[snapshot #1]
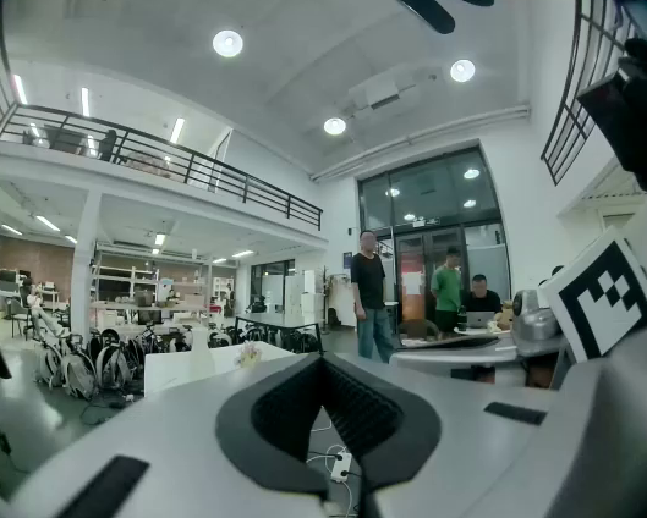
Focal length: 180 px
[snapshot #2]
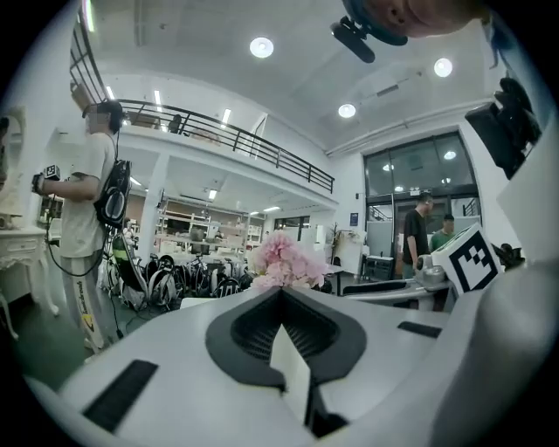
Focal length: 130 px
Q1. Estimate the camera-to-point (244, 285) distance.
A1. 1.91 m

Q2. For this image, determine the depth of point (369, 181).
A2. 4.07 m

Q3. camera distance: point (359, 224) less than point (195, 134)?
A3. nope

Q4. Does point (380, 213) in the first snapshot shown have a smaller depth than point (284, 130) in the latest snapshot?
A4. nope

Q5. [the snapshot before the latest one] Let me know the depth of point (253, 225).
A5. 3.78 m

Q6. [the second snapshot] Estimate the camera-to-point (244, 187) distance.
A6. 3.88 m

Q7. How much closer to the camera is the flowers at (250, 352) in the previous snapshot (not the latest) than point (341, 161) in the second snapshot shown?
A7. 4.01 m

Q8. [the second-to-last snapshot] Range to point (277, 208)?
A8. 4.64 m

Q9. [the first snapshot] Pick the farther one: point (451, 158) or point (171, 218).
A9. point (451, 158)

